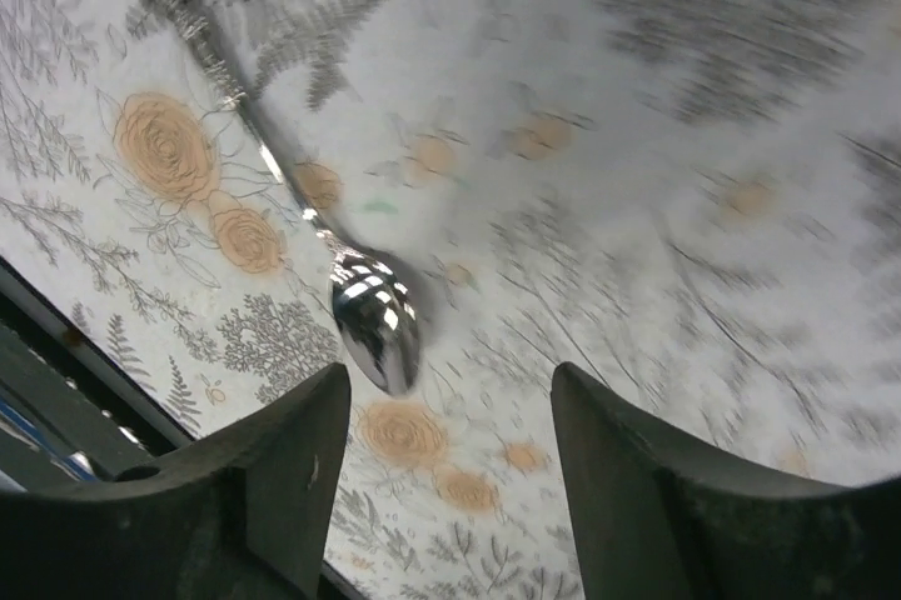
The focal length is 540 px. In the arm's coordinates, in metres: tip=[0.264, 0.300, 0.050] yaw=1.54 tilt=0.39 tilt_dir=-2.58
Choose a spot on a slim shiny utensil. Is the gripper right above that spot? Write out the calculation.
Slim shiny utensil: pixel (372, 306)
Going straight down, the gripper lands at: (483, 284)
Error right in the picture ≈ -0.036 m
Error up in the picture ≈ -0.005 m
Picture right, in the arm's axes = (cos(yaw), sin(yaw)) = (cos(1.54), sin(1.54)) = (0.031, 1.000)
Picture up, in the arm's axes = (-sin(yaw), cos(yaw)) = (-1.000, 0.031)
Move = error right × picture right + error up × picture up = -0.036 × (0.031, 1.000) + (-0.005) × (-1.000, 0.031) = (0.004, -0.036) m
Target = tip + move = (0.264, 0.300) + (0.004, -0.036) = (0.268, 0.264) m
Length of the move = √(0.004² + (-0.036)²) = 0.036 m
Lined up (within 0.02 m)? 0.036 ≥ 0.02, so no
